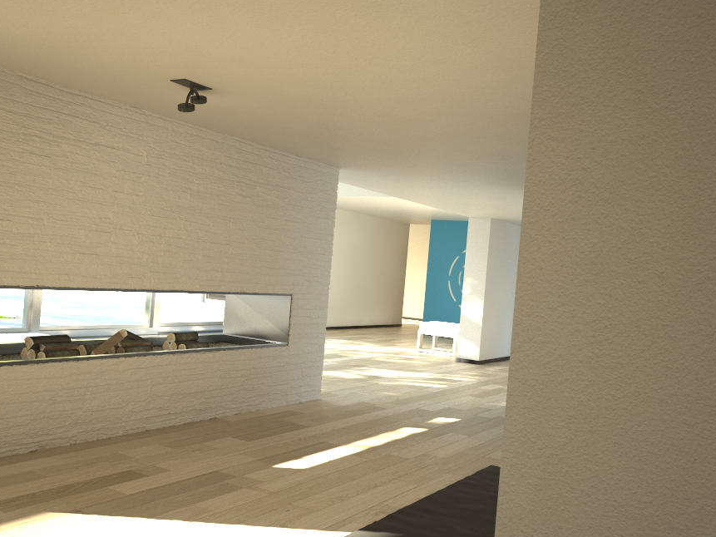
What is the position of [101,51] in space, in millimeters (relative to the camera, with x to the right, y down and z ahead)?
(-1103, -933, 3215)

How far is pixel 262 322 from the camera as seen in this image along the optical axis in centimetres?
594

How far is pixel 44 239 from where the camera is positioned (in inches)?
154

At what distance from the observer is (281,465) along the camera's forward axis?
13.3ft

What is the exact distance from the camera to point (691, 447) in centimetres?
141

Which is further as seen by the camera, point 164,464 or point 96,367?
point 96,367

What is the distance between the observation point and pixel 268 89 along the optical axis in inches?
143

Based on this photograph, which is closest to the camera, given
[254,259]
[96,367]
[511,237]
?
[96,367]

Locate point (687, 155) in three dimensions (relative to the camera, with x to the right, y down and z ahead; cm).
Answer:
(65, -22, 144)

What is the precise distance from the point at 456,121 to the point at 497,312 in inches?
256

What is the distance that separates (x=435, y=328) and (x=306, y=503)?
733cm

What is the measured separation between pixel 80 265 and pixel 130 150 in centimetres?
75

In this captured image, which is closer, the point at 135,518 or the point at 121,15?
the point at 121,15

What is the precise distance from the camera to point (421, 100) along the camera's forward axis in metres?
3.57

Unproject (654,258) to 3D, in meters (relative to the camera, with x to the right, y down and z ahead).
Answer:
(0.59, -0.02, 1.46)

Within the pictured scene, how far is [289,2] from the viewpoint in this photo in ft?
7.91

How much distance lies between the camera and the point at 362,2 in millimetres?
2353

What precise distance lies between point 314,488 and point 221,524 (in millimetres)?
707

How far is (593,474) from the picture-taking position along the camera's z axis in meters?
1.50

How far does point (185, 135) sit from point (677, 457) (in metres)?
3.92

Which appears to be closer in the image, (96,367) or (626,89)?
(626,89)

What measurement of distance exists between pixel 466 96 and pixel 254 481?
2.16 metres

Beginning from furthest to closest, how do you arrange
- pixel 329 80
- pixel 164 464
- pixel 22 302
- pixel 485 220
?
pixel 485 220 → pixel 22 302 → pixel 164 464 → pixel 329 80
